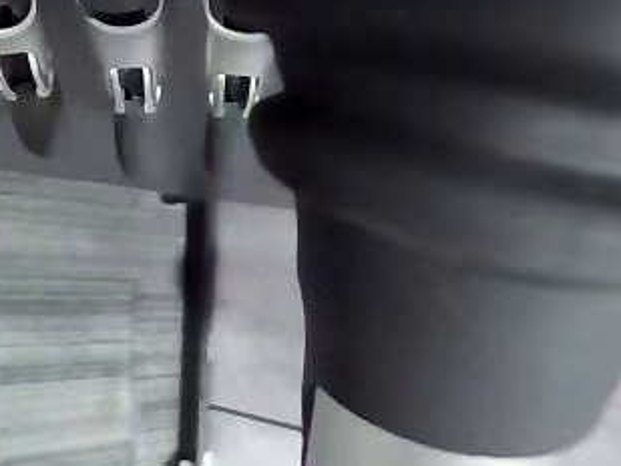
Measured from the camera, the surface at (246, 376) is 74.3 centimetres away.
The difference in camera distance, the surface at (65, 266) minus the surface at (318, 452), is 61.3 centimetres.
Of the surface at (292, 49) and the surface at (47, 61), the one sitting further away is the surface at (47, 61).
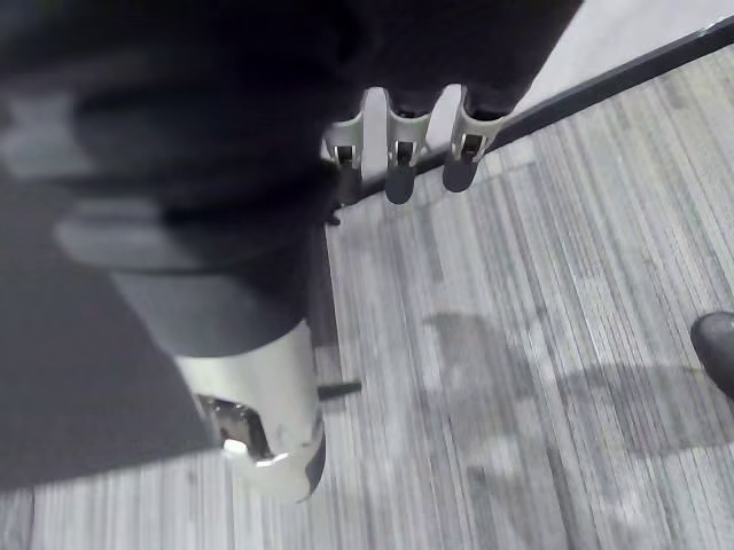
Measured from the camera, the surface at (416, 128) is 12.7 centimetres away.
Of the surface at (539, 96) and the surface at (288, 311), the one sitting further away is the surface at (539, 96).
